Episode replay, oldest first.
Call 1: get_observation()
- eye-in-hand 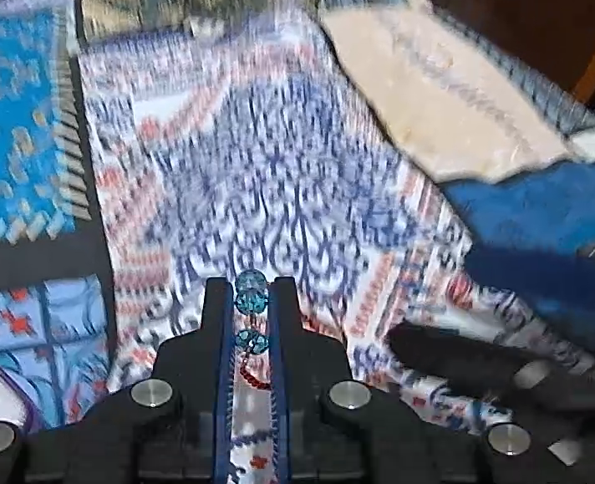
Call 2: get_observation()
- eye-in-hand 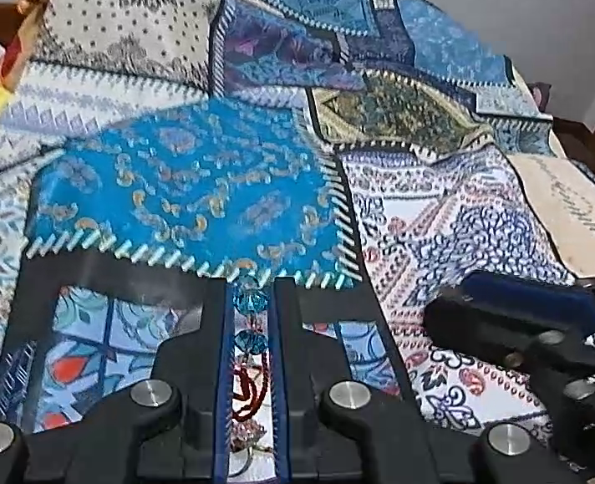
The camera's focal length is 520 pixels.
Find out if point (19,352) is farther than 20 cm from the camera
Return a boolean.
True
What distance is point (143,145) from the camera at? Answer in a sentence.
The camera is 35.7 cm from point (143,145).
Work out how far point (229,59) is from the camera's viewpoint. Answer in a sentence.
Point (229,59) sits about 63.7 cm away.
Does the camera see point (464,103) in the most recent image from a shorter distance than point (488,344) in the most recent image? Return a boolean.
False
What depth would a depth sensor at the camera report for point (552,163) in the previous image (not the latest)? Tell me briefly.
About 30.6 cm from the camera.
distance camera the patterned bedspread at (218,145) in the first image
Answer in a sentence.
The patterned bedspread at (218,145) in the first image sits about 23.8 cm away.
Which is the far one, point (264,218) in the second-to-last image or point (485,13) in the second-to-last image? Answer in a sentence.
Point (485,13) in the second-to-last image is further.
